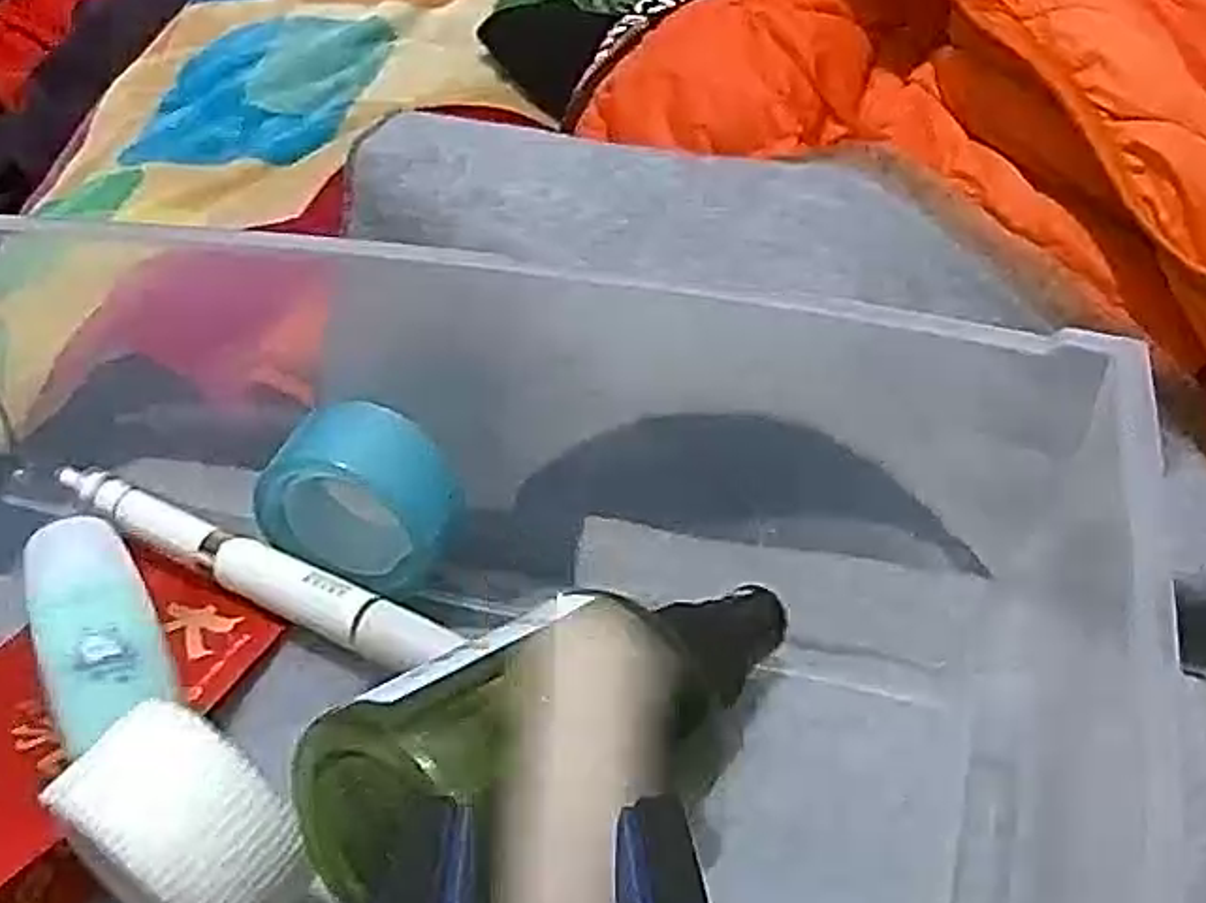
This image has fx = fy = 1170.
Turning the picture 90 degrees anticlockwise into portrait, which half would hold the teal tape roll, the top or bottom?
bottom
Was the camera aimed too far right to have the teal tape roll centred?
yes
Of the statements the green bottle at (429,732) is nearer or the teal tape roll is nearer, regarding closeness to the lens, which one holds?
the green bottle is nearer
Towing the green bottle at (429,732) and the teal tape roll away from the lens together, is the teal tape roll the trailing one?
no
